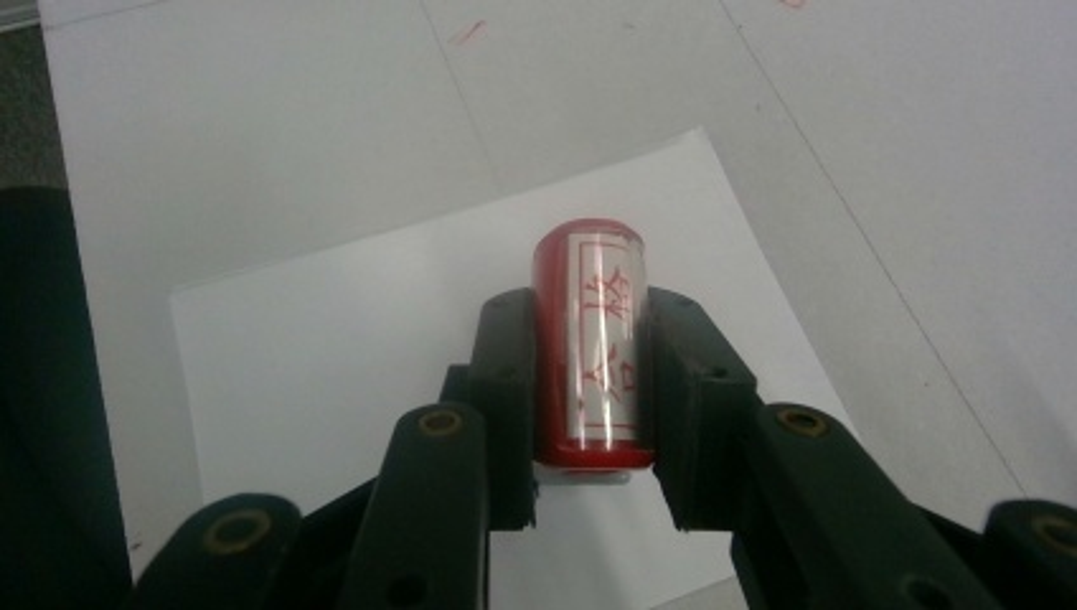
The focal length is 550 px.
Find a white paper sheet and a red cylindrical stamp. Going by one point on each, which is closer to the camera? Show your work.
White paper sheet: at (323, 336), depth ≈ 13.5 cm
Red cylindrical stamp: at (593, 430), depth ≈ 8.3 cm
Depths: 8.3 < 13.5
Answer: red cylindrical stamp
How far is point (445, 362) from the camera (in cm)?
13.5
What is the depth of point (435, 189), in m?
0.15
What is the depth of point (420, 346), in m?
0.14
